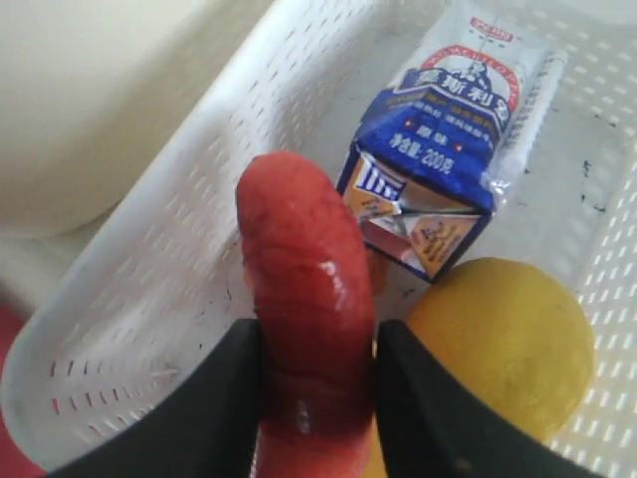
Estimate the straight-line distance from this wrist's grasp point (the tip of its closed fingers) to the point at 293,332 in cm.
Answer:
2.3

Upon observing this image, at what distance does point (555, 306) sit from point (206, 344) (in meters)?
0.125

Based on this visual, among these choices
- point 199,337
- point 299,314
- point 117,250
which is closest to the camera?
point 299,314

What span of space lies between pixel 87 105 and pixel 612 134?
0.212 meters

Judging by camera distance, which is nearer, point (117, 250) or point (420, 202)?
point (117, 250)

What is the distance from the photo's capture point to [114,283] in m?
0.124

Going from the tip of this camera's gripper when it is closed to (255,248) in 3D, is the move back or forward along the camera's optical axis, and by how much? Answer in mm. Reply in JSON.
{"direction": "back", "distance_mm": 18}

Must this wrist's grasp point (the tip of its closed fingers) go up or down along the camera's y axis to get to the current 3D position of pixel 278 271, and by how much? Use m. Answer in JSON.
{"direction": "up", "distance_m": 0.023}

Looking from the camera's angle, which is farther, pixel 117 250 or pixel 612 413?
pixel 612 413

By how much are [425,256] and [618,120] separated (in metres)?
0.125

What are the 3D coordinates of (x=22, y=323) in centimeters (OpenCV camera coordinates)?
(-11.3, 4.0, 19.0)

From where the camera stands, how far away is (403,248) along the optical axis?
6.27 inches

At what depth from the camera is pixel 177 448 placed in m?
0.067

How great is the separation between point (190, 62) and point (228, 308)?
9.3 centimetres

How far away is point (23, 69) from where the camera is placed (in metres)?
0.114

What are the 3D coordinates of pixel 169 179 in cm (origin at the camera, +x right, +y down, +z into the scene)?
(-3.8, -1.0, 12.6)

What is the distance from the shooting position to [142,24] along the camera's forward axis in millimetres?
133

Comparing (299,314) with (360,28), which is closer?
(299,314)

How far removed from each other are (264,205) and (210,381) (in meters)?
0.035

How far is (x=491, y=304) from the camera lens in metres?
0.150

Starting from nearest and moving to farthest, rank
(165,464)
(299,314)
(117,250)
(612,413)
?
1. (165,464)
2. (299,314)
3. (117,250)
4. (612,413)

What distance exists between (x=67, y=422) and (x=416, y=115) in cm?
12.1

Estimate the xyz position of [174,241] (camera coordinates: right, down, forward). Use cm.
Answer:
(-4.2, 0.6, 14.6)

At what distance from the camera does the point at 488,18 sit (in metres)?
0.185

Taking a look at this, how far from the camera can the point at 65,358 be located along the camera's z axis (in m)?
0.118

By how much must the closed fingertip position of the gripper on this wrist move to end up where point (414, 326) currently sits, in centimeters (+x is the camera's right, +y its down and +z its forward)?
(3.1, 0.1, 4.2)

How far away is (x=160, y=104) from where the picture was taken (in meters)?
0.170
